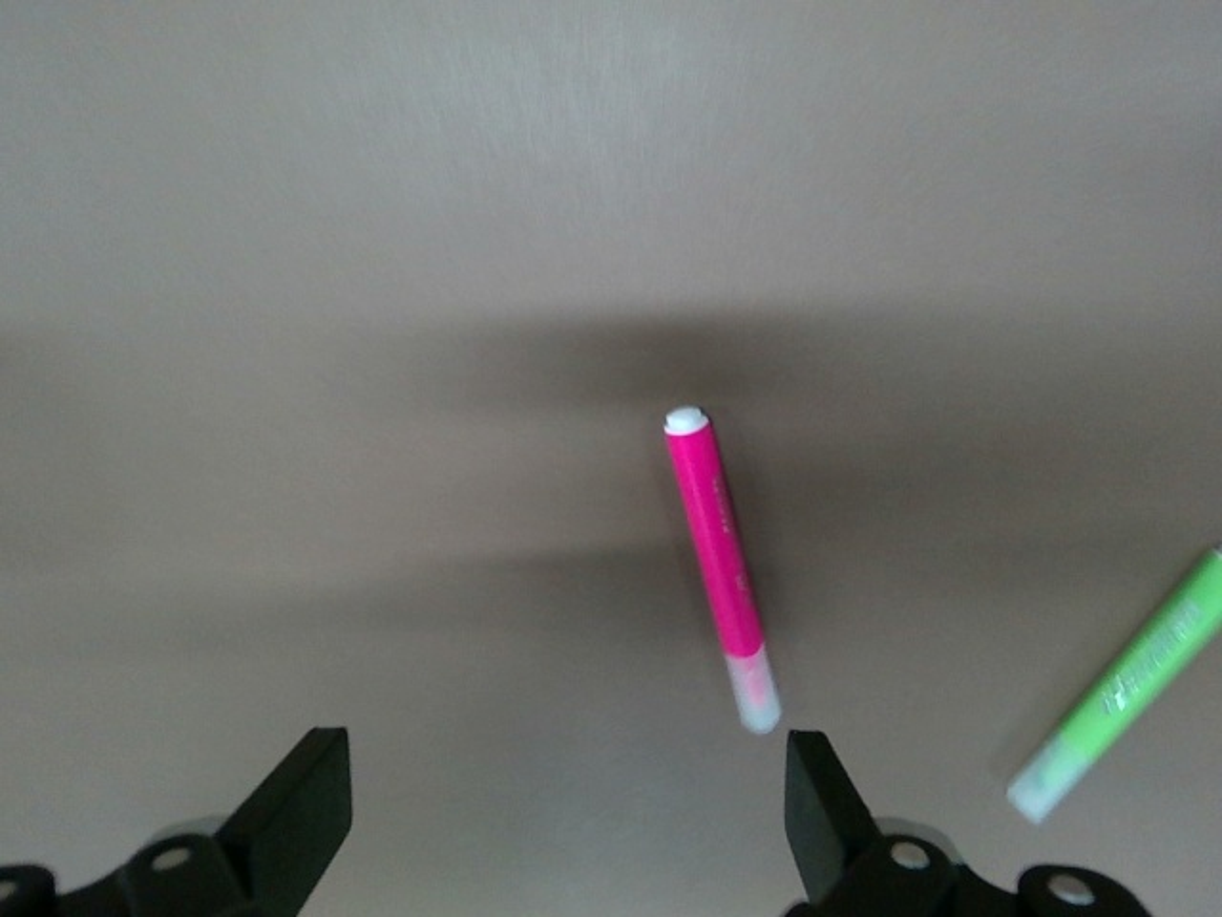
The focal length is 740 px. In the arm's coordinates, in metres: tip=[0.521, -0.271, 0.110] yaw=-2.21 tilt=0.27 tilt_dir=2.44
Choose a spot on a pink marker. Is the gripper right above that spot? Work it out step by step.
Pink marker: pixel (690, 430)
Going straight down, the gripper lands at: (592, 528)
Gap right in the picture ≈ 0.034 m
Gap up in the picture ≈ 0.039 m
Picture right, in the arm's axes = (cos(yaw), sin(yaw)) = (cos(-2.21), sin(-2.21)) = (-0.597, -0.803)
Picture up, in the arm's axes = (-sin(yaw), cos(yaw)) = (0.803, -0.597)
Move = gap right * picture right + gap up * picture up = 0.034 * (-0.597, -0.803) + 0.039 * (0.803, -0.597) = (0.011, -0.051) m
Goal = tip + move = (0.521, -0.271) + (0.011, -0.051) = (0.532, -0.322) m
Distance to move = sqrt(0.011^2 + (-0.051)^2) = 0.052 m
Lined up (within 0.02 m)? 0.052 >= 0.02, so no
